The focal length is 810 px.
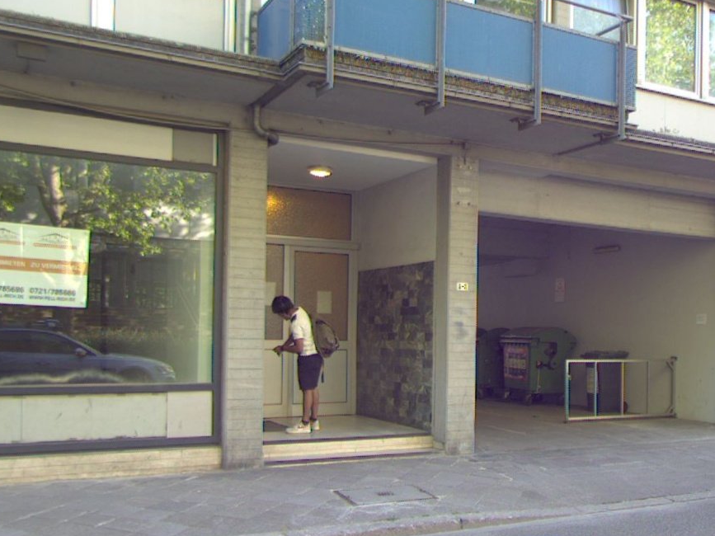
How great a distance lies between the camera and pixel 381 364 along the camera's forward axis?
35.9ft

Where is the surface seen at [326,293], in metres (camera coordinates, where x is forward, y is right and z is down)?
(11.53, -0.42, 0.36)

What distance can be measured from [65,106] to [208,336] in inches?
96.0

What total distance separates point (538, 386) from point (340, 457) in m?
7.35

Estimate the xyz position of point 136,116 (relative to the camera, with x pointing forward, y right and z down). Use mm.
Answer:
(8214, -2094, -1387)

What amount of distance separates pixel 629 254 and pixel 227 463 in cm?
878

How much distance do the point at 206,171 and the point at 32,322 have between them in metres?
13.6

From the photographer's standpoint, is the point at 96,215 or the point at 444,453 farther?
the point at 96,215

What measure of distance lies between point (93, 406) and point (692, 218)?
874 centimetres

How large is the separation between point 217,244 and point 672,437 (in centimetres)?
643

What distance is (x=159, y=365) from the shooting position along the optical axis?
10.8 m

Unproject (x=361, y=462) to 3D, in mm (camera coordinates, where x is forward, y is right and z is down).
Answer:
(8441, 54, 1960)

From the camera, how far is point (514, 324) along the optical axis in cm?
1567

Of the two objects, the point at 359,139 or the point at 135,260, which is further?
the point at 135,260

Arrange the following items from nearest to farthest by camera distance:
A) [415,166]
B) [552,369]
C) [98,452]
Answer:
[98,452]
[415,166]
[552,369]

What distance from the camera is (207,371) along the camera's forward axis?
8.35 m

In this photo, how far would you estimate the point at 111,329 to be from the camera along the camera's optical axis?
1517 centimetres

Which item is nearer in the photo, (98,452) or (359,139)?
(98,452)

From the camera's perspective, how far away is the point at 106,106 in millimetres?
8110

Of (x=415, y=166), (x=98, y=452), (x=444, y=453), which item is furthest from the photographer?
(x=415, y=166)

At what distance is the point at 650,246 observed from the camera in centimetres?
1368

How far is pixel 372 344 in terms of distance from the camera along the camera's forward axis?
1092 cm

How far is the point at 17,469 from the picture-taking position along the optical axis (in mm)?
7530
